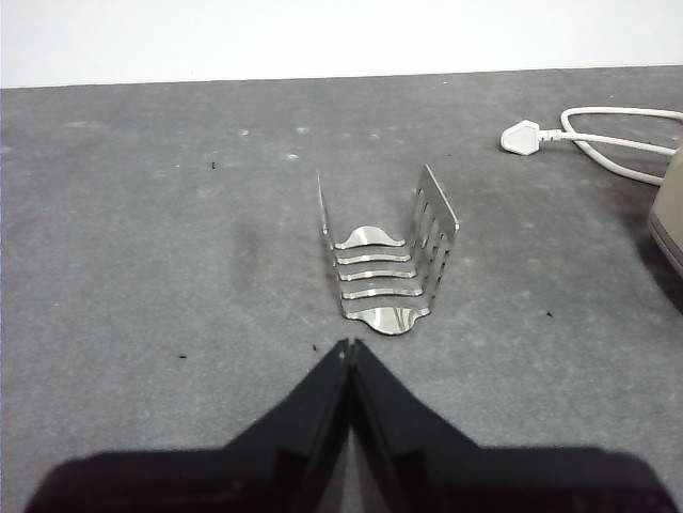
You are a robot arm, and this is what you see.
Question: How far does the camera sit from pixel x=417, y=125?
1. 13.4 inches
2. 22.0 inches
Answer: 2

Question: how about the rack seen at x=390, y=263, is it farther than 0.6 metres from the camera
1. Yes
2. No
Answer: 2

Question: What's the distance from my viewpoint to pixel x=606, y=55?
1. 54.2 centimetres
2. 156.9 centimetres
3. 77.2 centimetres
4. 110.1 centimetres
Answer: 3

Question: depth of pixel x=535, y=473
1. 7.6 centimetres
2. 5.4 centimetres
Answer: 2

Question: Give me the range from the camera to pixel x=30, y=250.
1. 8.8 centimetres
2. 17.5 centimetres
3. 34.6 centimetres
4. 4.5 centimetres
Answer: 3

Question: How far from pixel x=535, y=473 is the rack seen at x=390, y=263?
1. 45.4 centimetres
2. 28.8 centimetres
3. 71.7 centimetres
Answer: 2

